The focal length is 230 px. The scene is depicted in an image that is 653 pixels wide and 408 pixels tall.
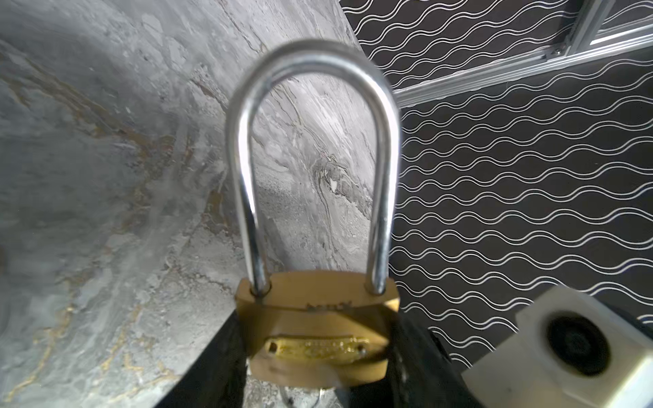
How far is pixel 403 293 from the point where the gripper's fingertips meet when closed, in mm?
557

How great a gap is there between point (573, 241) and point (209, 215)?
0.628m

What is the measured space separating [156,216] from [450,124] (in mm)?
676

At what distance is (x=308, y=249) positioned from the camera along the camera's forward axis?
279 mm

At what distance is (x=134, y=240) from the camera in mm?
132

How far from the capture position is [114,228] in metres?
0.125

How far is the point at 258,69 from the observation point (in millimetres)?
57

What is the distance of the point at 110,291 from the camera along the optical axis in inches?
4.79

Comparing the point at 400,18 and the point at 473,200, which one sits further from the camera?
the point at 473,200

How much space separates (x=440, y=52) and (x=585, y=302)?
59.3cm

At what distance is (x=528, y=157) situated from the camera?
50.6 cm

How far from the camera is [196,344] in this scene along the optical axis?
0.518ft

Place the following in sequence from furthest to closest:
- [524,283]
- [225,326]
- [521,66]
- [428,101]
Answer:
[428,101], [521,66], [524,283], [225,326]

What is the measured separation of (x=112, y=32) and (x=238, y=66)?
90mm

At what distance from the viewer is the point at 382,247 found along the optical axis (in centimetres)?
7.4

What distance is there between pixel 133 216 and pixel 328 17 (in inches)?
14.92

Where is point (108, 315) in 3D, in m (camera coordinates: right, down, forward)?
(-0.112, 0.062, 0.121)

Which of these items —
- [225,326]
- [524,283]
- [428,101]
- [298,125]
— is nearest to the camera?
[225,326]

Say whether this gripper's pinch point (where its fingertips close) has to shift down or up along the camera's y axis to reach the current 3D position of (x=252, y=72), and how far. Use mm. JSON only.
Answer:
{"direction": "up", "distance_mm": 79}

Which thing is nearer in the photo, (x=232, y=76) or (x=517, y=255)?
(x=232, y=76)

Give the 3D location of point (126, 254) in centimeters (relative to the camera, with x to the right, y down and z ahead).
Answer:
(-10.9, 3.3, 12.8)

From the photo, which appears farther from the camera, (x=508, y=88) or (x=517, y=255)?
(x=508, y=88)

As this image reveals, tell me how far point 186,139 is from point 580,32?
2.300 ft

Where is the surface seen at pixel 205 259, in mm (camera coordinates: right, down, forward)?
(-85, 47, 168)

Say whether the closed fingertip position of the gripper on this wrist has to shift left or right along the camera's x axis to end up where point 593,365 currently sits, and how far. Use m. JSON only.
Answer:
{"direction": "right", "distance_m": 0.112}

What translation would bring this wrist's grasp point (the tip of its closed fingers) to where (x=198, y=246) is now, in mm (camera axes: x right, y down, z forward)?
(-87, -14, 69)

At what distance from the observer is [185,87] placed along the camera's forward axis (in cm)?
16.3
